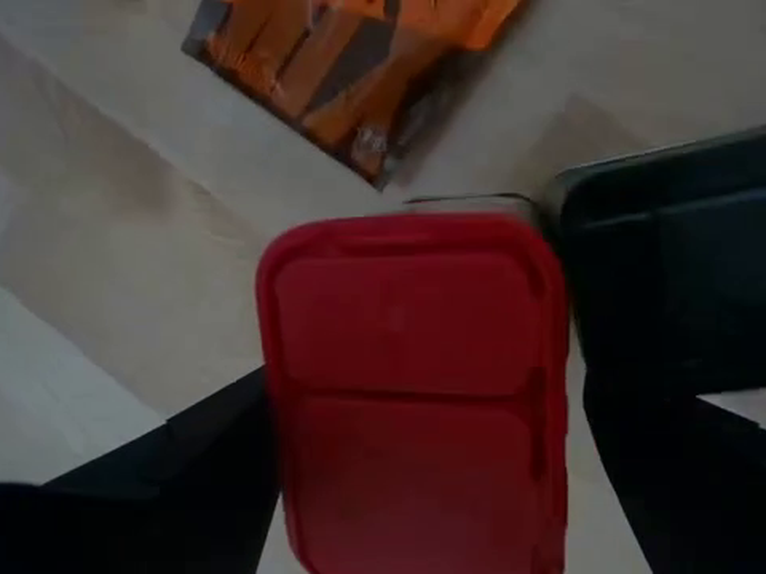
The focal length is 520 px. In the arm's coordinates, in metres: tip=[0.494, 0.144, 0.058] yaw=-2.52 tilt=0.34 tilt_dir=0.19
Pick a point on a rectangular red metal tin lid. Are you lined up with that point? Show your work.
Rectangular red metal tin lid: at (414, 383)
Going straight down, the gripper lands at: (441, 377)
Error right in the picture: about 0.003 m
Error up in the picture: about 0.010 m
Picture right, in the arm's axes = (cos(yaw), sin(yaw)) = (cos(-2.52), sin(-2.52)) = (-0.813, -0.582)
Picture up, in the arm's axes = (-sin(yaw), cos(yaw)) = (0.582, -0.813)
Move = error right * picture right + error up * picture up = 0.003 * (-0.813, -0.582) + 0.010 * (0.582, -0.813) = (0.003, -0.010) m
New position = tip + move = (0.494, 0.144) + (0.003, -0.010) = (0.497, 0.134) m
Length of the move = sqrt(0.003^2 + (-0.010)^2) = 0.010 m
Lined up (within 0.02 m)? 0.010 < 0.02, so yes
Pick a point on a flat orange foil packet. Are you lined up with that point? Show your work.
Flat orange foil packet: at (356, 58)
Going straight down, the gripper lands at: (441, 377)
Error right in the picture: about -0.029 m
Error up in the picture: about 0.070 m
Picture right, in the arm's axes = (cos(yaw), sin(yaw)) = (cos(-2.52), sin(-2.52)) = (-0.813, -0.582)
Picture up, in the arm's axes = (-sin(yaw), cos(yaw)) = (0.582, -0.813)
Move = error right * picture right + error up * picture up = -0.029 * (-0.813, -0.582) + 0.070 * (0.582, -0.813) = (0.064, -0.040) m
New position = tip + move = (0.494, 0.144) + (0.064, -0.040) = (0.558, 0.104) m
Length of the move = sqrt(0.064^2 + (-0.040)^2) = 0.075 m
Lined up (within 0.02 m)? 0.075 >= 0.02, so no
